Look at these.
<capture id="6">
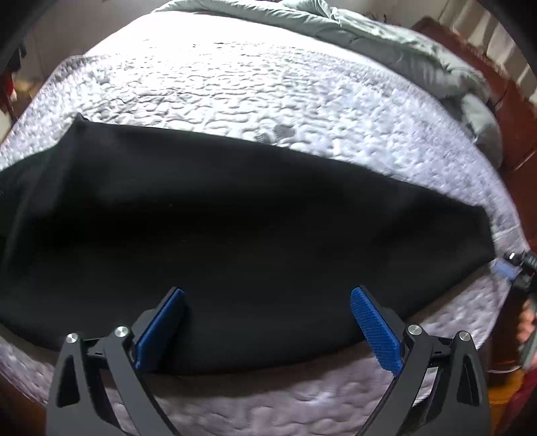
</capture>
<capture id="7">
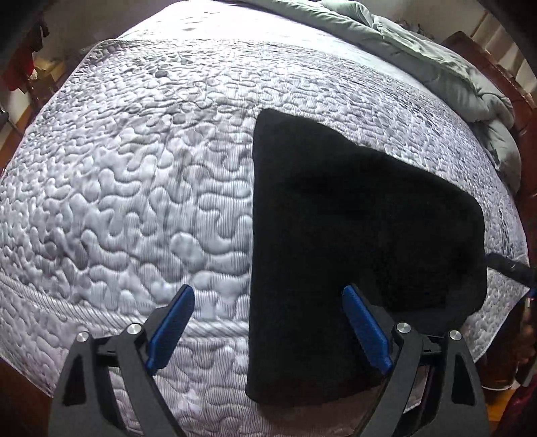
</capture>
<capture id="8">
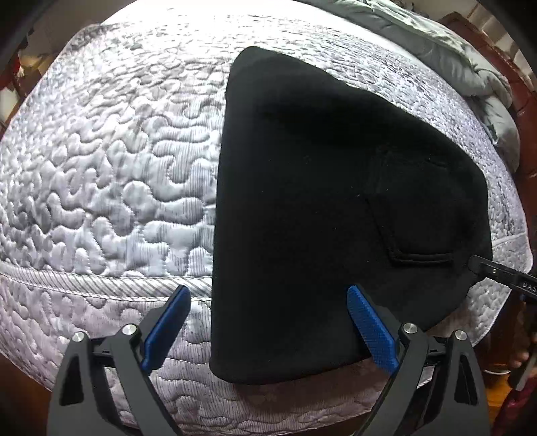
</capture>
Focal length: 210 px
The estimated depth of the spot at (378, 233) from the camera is 12.9 centimetres.
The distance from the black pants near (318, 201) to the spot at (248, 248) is 5.3 centimetres.
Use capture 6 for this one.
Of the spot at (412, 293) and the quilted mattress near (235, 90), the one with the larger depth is the quilted mattress near (235, 90).
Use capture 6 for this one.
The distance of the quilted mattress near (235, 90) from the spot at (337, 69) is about 34.0 centimetres.
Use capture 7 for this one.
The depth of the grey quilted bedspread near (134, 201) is 15.6 centimetres.
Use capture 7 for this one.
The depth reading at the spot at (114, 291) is 13.2 centimetres.
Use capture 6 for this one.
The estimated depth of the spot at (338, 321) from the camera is 13.8 centimetres.
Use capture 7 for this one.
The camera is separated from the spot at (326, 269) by 12.3 centimetres.
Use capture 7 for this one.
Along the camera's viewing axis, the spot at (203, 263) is 15.7 centimetres out.
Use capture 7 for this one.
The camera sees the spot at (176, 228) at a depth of 15.8 centimetres.
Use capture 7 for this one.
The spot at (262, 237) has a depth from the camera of 13.1 centimetres.
